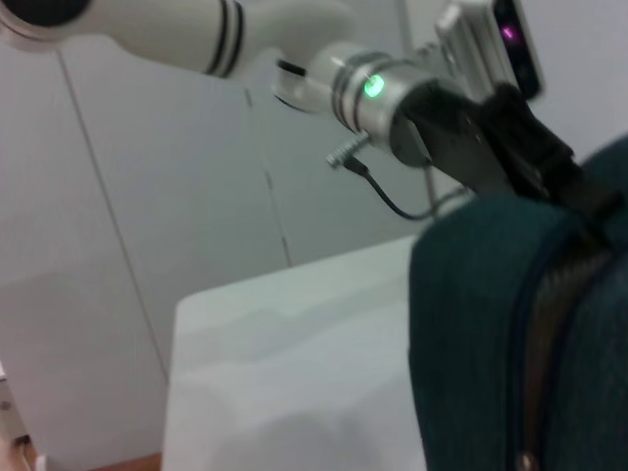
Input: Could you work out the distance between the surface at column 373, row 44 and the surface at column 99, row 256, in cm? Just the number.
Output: 84.4
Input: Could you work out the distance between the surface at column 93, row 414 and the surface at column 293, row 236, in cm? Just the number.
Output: 72.9
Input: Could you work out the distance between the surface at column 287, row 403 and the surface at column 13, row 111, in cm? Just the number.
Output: 128.9
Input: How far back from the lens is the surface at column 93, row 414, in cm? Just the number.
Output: 179.8
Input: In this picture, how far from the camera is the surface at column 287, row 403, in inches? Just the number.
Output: 20.4
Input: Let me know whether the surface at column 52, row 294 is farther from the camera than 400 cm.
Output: no
